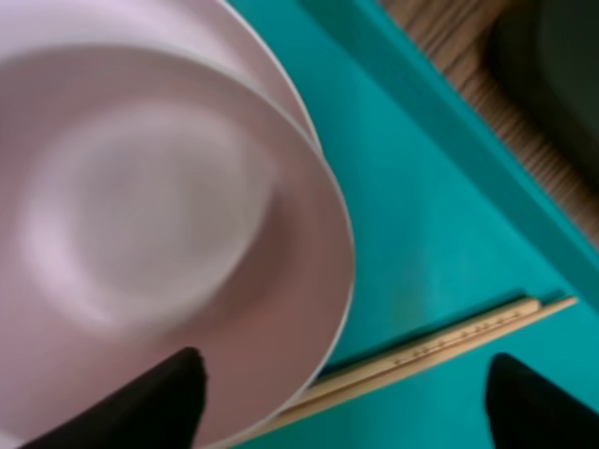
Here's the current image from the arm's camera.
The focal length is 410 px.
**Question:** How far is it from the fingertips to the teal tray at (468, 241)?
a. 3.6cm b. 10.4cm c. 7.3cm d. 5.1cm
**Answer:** b

